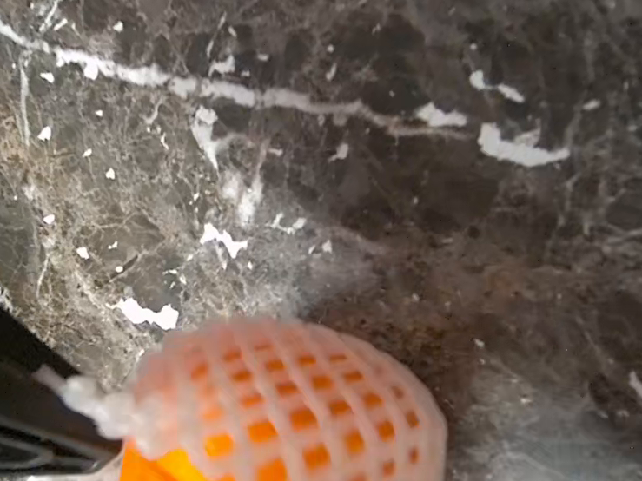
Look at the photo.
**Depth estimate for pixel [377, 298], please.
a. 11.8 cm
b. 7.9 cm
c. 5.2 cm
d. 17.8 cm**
d

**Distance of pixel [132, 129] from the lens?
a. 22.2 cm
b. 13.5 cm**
a

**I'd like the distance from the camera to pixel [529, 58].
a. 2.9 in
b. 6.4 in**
b

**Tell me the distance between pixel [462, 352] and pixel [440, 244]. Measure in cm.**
2.8 cm.

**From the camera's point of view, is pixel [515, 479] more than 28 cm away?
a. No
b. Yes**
a

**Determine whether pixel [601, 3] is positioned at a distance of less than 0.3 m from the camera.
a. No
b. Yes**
b

